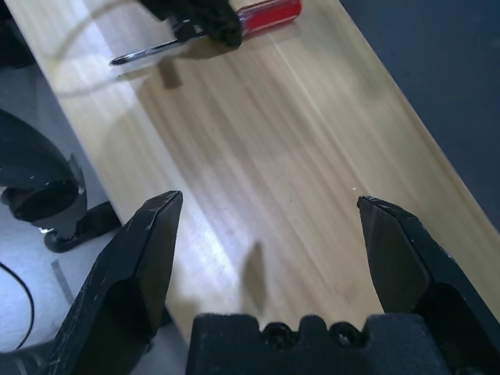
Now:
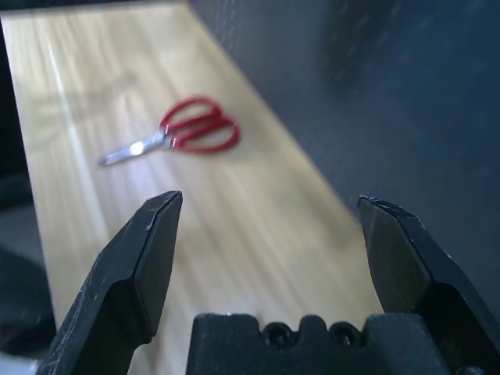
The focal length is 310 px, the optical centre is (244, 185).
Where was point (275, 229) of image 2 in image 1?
[306, 76]
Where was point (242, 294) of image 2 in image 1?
[280, 140]
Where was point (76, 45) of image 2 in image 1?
out of view
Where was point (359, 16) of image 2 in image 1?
out of view
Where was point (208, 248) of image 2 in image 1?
[239, 95]
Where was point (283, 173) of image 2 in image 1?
[311, 15]
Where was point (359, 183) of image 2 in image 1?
[401, 22]
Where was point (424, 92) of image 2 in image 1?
out of view
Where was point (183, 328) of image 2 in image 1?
[226, 173]
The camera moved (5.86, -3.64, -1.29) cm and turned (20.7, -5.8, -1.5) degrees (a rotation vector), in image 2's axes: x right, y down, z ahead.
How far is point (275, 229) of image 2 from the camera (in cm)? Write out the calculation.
Match in image 1: (306, 76)
Lens distortion: small
With the camera's turn undone = (306, 76) rotated by (-20.7, 5.8, 1.5) degrees = (337, 193)
Parallax in x = 337 - 275 = 62 px
Pixels from centre = 337 - 244 = 93 px
Depth = (focal length × move right - pixels from centre × move ahead) / parallax = (310 × 5.86 - 93 × (-1.29)) / 62 = (1816.6 - (-119.97)) / 62 = 1936.57 / 62 = 31.2 cm
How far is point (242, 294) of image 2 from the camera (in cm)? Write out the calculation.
Match in image 1: (280, 140)
Lens distortion: small
With the camera's turn undone = (280, 140) rotated by (-20.7, 5.8, 1.5) degrees = (313, 255)
Parallax in x = 313 - 242 = 71 px
Pixels from centre = 313 - 244 = 69 px
Depth = (focal length × move right - pixels from centre × move ahead) / parallax = (310 × 5.86 - 69 × (-1.29)) / 71 = (1816.6 - (-89.01)) / 71 = 1905.61 / 71 = 26.8 cm
